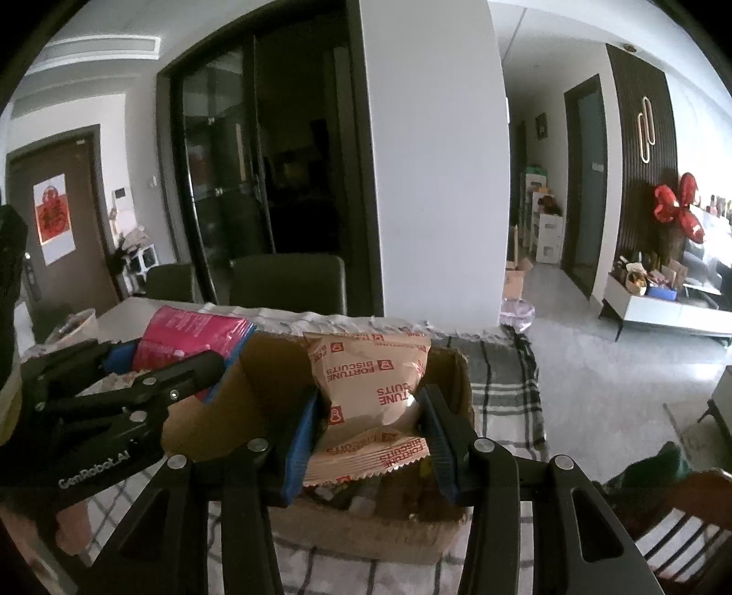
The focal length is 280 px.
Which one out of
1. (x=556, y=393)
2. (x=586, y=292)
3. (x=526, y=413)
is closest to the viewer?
(x=526, y=413)

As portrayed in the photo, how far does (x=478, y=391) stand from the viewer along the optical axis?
1.231 feet

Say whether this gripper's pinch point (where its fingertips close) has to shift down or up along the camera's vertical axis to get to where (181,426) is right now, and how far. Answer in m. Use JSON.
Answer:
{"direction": "down", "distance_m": 0.059}

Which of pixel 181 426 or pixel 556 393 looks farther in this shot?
pixel 556 393

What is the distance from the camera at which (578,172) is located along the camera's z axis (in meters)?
2.116

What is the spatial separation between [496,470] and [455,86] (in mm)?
1306

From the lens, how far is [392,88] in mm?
915

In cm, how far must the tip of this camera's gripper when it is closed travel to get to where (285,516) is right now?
11.3

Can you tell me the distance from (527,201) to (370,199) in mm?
2885

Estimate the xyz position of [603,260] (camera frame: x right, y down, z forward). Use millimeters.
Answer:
(1932, -458, 1716)

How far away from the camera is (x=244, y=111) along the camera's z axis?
1205mm

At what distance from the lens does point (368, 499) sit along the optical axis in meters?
0.241

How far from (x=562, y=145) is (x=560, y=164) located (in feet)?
0.812

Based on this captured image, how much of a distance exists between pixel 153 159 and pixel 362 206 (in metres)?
1.644

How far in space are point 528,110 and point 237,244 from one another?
4.138 m

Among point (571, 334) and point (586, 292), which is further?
point (586, 292)

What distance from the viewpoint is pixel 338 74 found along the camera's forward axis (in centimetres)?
107.2

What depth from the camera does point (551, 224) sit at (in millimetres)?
2617

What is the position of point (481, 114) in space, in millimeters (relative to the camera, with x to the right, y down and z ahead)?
(461, -830, 883)

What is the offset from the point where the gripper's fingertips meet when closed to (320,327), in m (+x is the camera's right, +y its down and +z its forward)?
(-0.103, -0.013, 0.443)

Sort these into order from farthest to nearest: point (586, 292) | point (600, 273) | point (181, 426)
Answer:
point (586, 292) > point (600, 273) > point (181, 426)

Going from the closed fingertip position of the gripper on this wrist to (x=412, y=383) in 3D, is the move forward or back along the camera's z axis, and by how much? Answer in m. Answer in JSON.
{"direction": "back", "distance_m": 0.022}

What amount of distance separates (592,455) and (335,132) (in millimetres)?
2021

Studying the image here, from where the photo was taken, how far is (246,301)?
72.7 centimetres

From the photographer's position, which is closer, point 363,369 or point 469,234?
point 363,369

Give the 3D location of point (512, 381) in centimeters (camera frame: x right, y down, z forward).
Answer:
(21.4, 10.0, 38.0)

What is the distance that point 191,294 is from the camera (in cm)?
77.1
